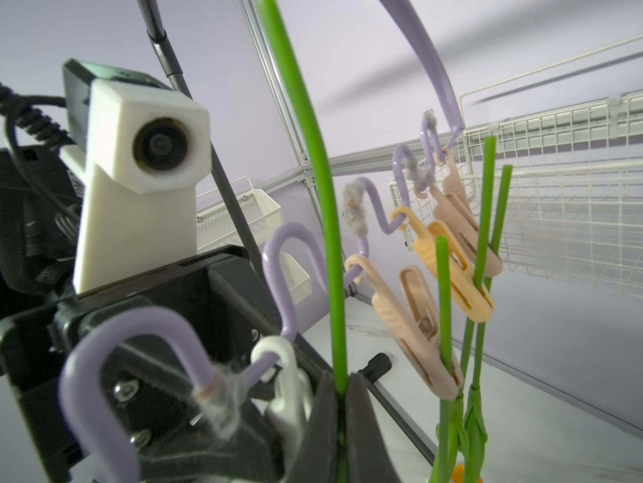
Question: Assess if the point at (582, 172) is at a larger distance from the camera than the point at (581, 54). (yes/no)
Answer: yes

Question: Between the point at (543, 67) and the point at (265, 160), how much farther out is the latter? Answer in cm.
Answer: Around 46.1 cm, I think.

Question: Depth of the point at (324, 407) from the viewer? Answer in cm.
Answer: Close to 7.7 cm.

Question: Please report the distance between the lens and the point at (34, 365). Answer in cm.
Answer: Close to 10.8 cm.

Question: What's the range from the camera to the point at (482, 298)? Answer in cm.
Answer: About 14.4 cm from the camera.

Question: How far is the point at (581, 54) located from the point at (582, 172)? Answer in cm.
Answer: Roughly 11.0 cm.

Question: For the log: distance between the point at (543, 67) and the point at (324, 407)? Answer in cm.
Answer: Around 35.4 cm.

